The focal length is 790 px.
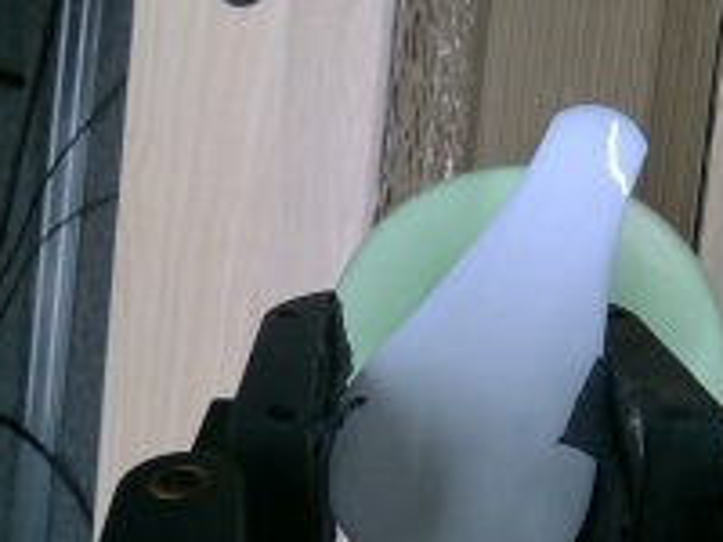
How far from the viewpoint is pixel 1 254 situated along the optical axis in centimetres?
141.9

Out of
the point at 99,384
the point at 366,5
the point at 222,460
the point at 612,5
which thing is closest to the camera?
the point at 222,460

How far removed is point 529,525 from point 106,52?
1.375m

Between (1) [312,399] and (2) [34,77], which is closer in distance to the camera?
(1) [312,399]

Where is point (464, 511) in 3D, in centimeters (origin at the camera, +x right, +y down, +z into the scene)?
(1.2, 2.9, 9.2)

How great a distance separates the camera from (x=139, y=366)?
54.9 centimetres

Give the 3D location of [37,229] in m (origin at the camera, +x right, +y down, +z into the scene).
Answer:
(-0.565, -0.071, 1.389)

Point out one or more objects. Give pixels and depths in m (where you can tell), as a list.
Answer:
- basket (431, 56): 0.453 m
- green bottle shoulder (677, 272)

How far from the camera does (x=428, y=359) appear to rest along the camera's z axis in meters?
0.096

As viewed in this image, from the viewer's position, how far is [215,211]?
52.5 centimetres

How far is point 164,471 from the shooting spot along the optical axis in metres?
0.073

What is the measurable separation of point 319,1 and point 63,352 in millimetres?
1050

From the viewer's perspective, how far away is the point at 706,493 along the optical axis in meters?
0.076

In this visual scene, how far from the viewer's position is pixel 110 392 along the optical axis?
558mm

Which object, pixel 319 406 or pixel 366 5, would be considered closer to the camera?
pixel 319 406

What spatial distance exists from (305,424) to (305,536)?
0.039ft

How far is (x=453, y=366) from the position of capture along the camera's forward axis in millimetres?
94
